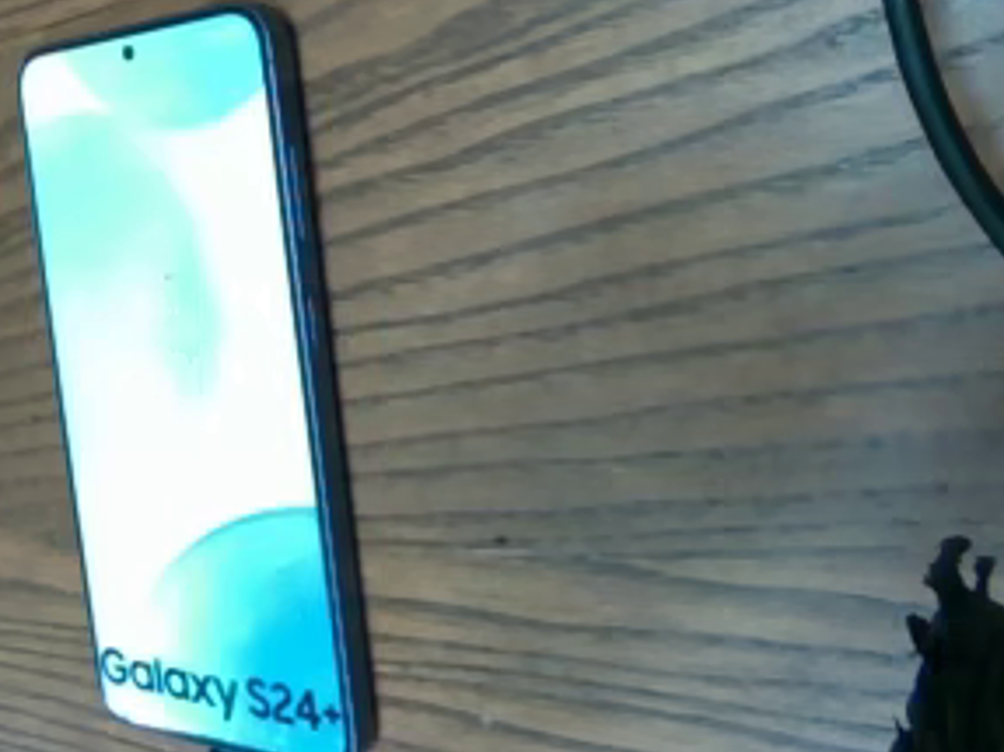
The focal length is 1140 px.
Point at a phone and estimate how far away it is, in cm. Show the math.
Location: (166, 155)
Endpoints: (148, 25), (245, 749)
Span in the image = √((245 − 148)² + (749 − 25)²) = 730 px
Physical span ≈ 15.6 cm
Depth = focal length × physical span / span in the image = 1140 × 15.6 / 730 = 24.4 cm
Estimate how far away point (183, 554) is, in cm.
24.9
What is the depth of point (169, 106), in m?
0.236
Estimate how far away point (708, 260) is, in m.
0.188
